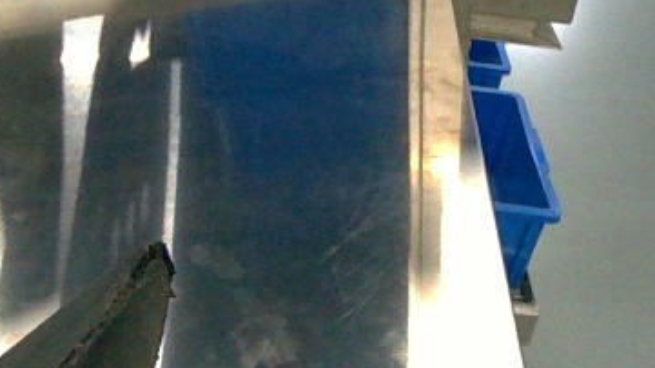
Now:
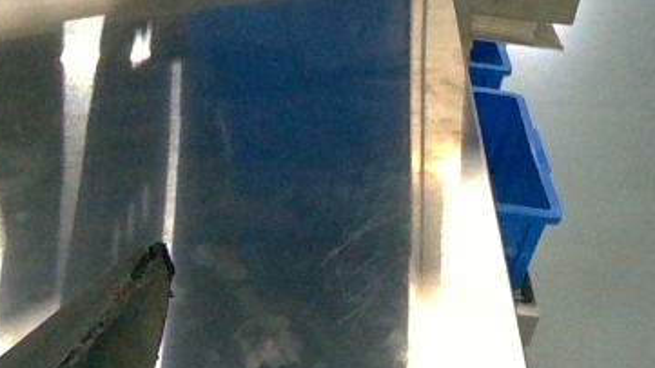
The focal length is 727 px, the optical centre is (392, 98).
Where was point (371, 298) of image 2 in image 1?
[368, 297]
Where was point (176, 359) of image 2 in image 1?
[175, 359]
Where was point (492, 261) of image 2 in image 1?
[490, 261]
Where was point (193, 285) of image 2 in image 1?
[190, 284]
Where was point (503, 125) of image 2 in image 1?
[502, 125]
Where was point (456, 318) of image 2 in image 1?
[453, 317]
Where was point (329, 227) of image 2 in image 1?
[327, 226]
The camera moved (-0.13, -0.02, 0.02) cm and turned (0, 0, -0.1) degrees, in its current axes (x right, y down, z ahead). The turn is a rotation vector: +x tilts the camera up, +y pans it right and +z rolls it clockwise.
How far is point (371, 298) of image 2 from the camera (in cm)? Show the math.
In image 1: (368, 297)
Lens distortion: small
With the camera's turn undone = (368, 297) rotated by (0, 0, 0.1) degrees = (368, 297)
Shift in x = 368 − 371 = -3 px, too small to triangulate
Depth by eye ≈ 37.2 cm
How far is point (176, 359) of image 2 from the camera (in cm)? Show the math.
In image 1: (175, 359)
Lens distortion: small
With the camera's turn undone = (175, 359) rotated by (0, 0, 0.1) degrees = (175, 359)
Shift in x = 175 − 176 = -1 px, too small to triangulate
Depth by eye ≈ 33.9 cm
